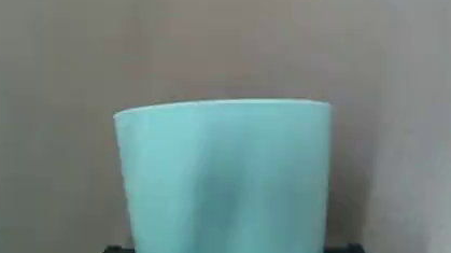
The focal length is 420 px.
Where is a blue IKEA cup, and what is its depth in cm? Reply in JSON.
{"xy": [227, 177], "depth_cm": 11.5}
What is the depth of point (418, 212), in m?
0.169
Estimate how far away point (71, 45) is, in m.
0.205
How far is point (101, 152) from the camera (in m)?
0.193
